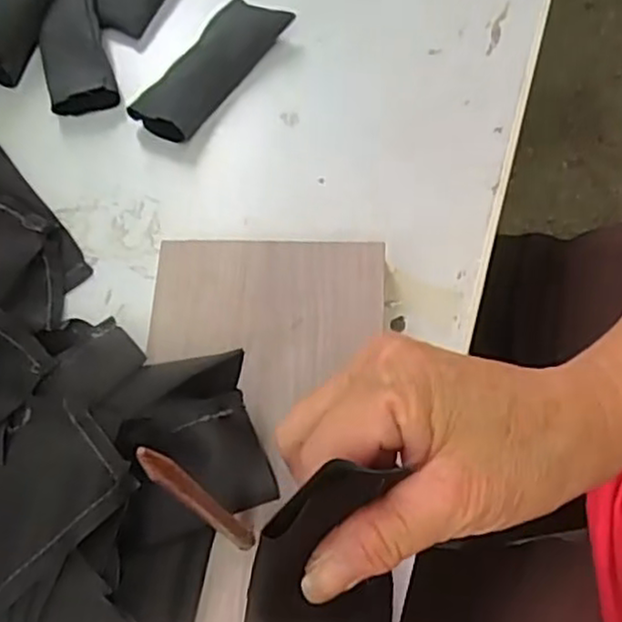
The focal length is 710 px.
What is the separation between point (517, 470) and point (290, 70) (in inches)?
12.37

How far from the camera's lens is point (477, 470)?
0.669 ft

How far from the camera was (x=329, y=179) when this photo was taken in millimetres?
413

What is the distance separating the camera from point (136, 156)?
0.427m

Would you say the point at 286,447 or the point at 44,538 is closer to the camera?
the point at 286,447

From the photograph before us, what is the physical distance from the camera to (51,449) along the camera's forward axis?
0.312m

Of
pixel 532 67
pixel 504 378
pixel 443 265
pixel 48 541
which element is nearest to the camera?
pixel 504 378

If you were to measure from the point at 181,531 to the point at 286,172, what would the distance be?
20.9 cm

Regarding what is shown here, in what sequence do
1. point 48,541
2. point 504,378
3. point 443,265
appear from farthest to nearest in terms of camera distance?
point 443,265 > point 48,541 > point 504,378

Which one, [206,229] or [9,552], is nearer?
[9,552]

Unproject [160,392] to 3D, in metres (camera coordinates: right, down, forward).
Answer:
(-0.067, 0.037, 0.317)

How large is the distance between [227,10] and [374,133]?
118 mm

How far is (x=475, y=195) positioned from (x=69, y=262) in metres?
0.229

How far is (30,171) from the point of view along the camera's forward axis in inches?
16.80

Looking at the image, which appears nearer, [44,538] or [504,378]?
[504,378]

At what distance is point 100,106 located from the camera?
1.435 ft

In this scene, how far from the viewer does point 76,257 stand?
0.400m

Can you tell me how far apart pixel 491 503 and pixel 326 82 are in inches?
11.91

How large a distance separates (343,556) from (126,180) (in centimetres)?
28.3

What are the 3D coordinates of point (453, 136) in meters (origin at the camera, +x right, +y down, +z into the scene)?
(0.084, -0.101, 0.422)

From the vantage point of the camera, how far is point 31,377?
34.8 cm

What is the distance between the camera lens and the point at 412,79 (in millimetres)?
438

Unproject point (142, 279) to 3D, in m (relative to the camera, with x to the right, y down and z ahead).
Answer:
(-0.092, -0.017, 0.395)
